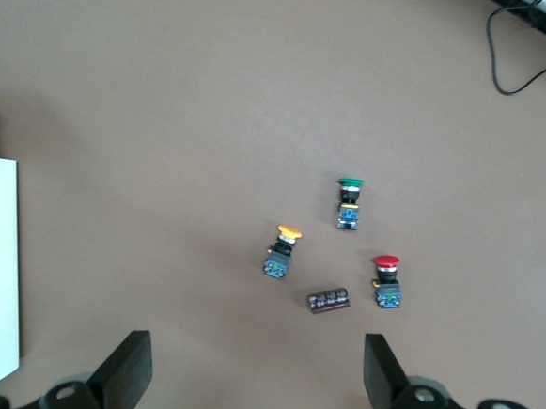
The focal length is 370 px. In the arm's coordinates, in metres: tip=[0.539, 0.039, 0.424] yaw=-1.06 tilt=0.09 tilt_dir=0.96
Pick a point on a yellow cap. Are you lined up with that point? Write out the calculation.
Yellow cap: pixel (288, 231)
Going straight down, the gripper lands at: (285, 238)
Offset right in the picture ≈ 0.004 m
Offset up in the picture ≈ 0.011 m
Picture right, in the arm's axes = (cos(yaw), sin(yaw)) = (cos(-1.06), sin(-1.06)) = (0.489, -0.872)
Picture up, in the arm's axes = (-sin(yaw), cos(yaw)) = (0.872, 0.489)
Move = offset right × picture right + offset up × picture up = 0.004 × (0.489, -0.872) + 0.011 × (0.872, 0.489) = (0.012, 0.002) m
Target = tip + move = (0.539, 0.039) + (0.012, 0.002) = (0.551, 0.041) m
Distance to move = √(0.012² + 0.002²) = 0.012 m
Lined up (within 0.02 m)? 0.012 < 0.02, so yes
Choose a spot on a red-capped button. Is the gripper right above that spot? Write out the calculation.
Red-capped button: pixel (382, 260)
Going straight down, the gripper lands at: (285, 238)
Offset right in the picture ≈ 0.150 m
Offset up in the picture ≈ -0.037 m
Picture right, in the arm's axes = (cos(yaw), sin(yaw)) = (cos(-1.06), sin(-1.06)) = (0.489, -0.872)
Picture up, in the arm's axes = (-sin(yaw), cos(yaw)) = (0.872, 0.489)
Move = offset right × picture right + offset up × picture up = 0.150 × (0.489, -0.872) + (-0.037) × (0.872, 0.489) = (0.041, -0.149) m
Target = tip + move = (0.539, 0.039) + (0.041, -0.149) = (0.580, -0.110) m
Distance to move = √(0.041² + (-0.149)²) = 0.155 m
Lined up (within 0.02 m)? 0.155 ≥ 0.02, so no
